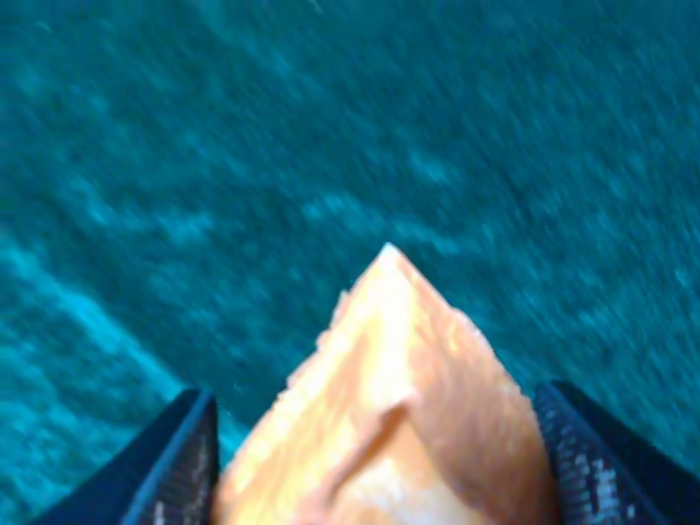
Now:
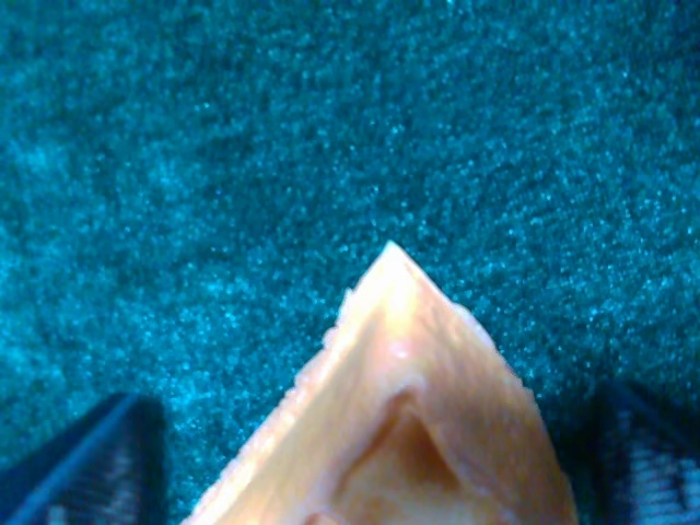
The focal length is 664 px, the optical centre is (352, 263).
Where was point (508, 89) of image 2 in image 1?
out of view
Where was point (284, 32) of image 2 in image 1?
out of view
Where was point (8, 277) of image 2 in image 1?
out of view
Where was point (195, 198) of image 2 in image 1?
out of view
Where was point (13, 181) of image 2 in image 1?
out of view
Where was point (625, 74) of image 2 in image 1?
out of view
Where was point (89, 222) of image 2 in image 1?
out of view
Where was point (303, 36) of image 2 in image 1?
out of view
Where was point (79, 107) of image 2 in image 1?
out of view
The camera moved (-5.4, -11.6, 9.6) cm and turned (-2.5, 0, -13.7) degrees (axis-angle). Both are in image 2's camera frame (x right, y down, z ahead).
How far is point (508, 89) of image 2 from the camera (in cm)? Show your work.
In image 1: out of view, so can't triangulate
Estimated depth: about 11.0 cm
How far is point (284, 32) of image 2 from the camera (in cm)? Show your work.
In image 1: out of view, so can't triangulate
Estimated depth: about 11.2 cm
